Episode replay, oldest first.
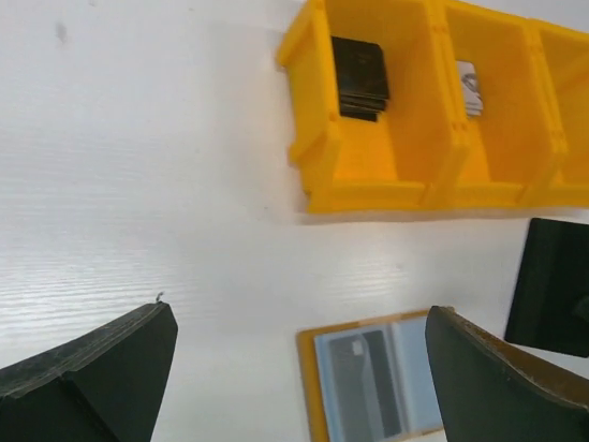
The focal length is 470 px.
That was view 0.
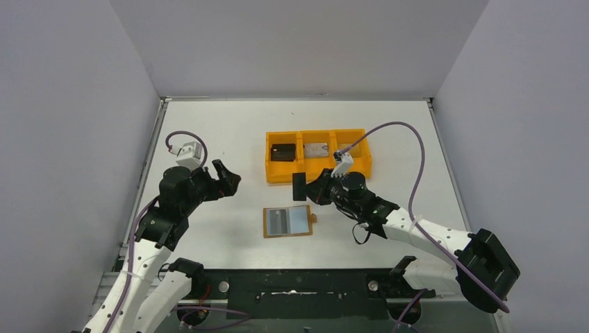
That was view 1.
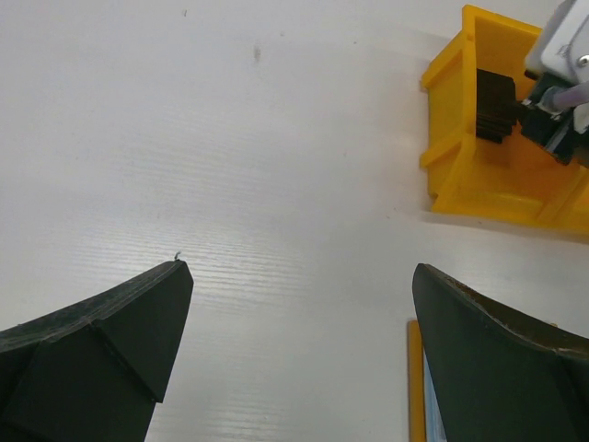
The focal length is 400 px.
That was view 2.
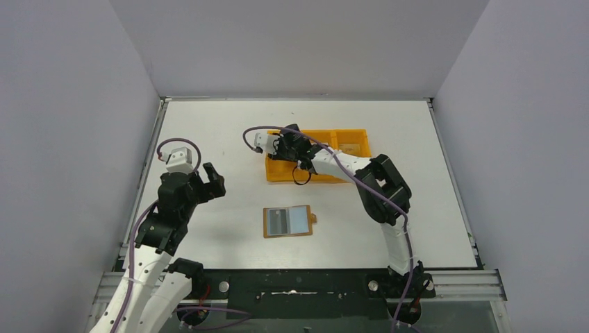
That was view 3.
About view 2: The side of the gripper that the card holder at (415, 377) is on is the right.
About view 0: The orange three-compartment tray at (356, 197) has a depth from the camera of 37.2 cm.
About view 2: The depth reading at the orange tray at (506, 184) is 41.0 cm.
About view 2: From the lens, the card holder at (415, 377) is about 33.5 cm away.
